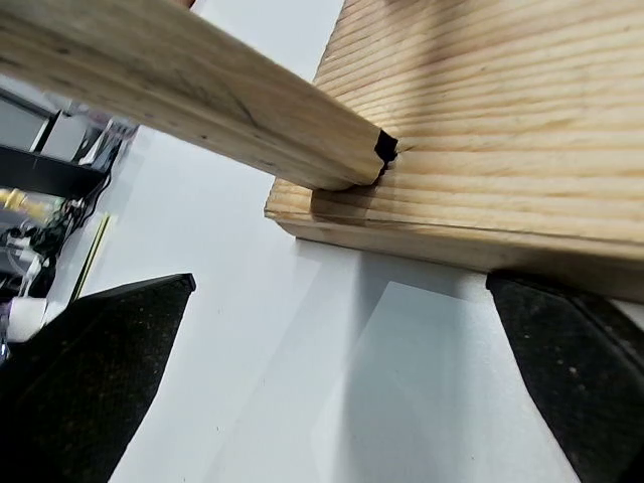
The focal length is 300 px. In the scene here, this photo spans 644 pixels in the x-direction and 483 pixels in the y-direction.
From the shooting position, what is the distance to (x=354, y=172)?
0.101 meters

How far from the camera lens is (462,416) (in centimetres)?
8.9

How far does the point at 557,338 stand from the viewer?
0.208 ft

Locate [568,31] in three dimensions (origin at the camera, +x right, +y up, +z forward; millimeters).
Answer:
(63, 61, 80)

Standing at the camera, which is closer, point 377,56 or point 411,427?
point 411,427

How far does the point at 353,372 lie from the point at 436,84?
0.107 meters

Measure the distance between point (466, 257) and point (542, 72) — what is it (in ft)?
0.171

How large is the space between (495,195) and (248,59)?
0.069m

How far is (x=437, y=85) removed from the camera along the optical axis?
0.337ft

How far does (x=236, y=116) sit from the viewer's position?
76 mm

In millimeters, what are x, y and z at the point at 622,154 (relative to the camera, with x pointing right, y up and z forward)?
(61, 22, 63)

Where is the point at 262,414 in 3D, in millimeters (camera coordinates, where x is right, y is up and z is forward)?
(-31, -70, 139)

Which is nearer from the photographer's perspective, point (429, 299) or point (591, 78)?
point (591, 78)

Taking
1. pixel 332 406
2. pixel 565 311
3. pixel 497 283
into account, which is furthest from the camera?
pixel 332 406

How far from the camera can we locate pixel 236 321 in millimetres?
178

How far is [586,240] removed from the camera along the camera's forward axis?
0.064 metres

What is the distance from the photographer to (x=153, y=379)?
0.254ft

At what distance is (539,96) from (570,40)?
0.017 m

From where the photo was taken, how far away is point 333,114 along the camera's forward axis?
91 millimetres

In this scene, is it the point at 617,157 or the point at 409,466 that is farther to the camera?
the point at 409,466

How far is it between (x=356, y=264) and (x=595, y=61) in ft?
0.311

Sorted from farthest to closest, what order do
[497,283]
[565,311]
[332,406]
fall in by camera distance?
[332,406]
[497,283]
[565,311]

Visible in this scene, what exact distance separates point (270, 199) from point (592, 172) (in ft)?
0.410
